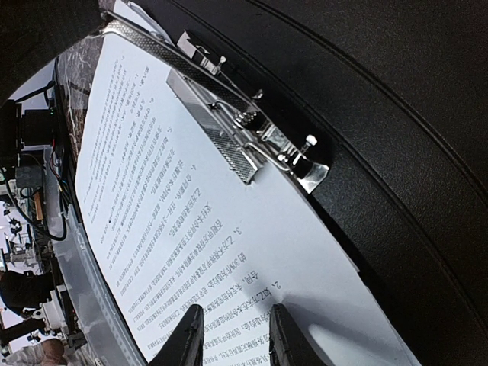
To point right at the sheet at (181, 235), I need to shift 3 cm to the left and 1 cm up.
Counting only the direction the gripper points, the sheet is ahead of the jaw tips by 4 cm.
